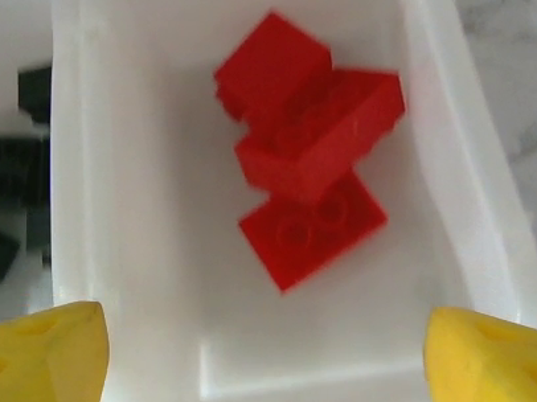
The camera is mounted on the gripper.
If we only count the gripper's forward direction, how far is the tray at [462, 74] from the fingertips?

2.9 in

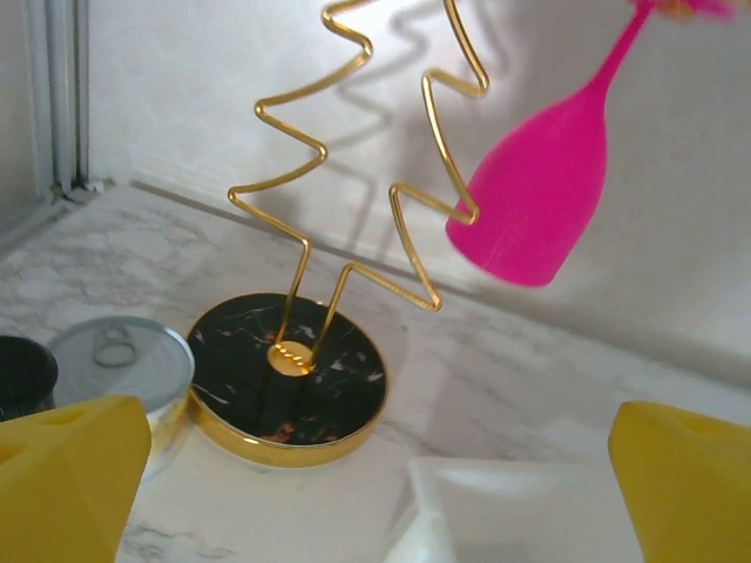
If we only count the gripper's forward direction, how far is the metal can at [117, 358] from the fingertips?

4.8 in

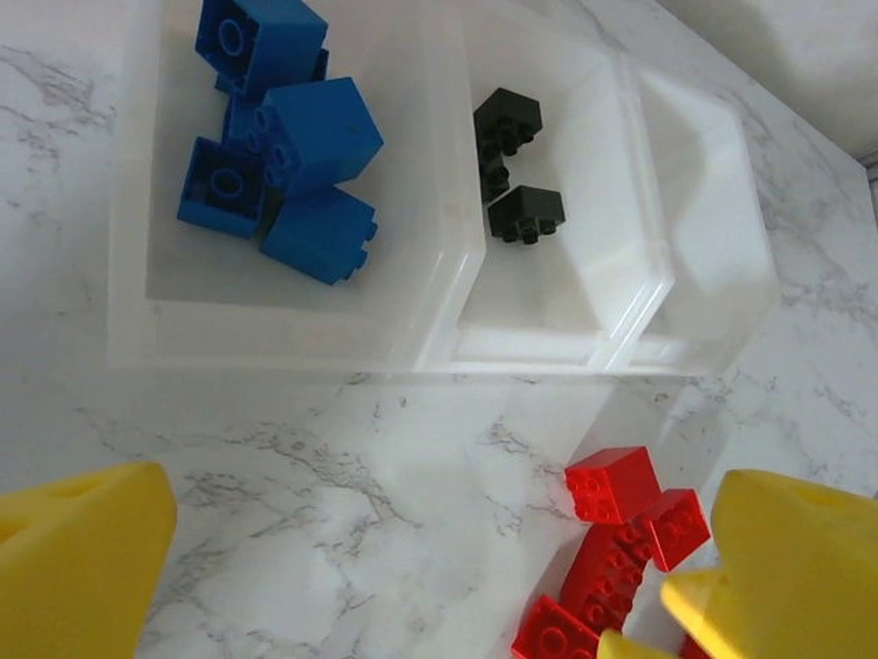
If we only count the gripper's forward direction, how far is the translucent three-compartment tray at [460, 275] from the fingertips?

5.3 in

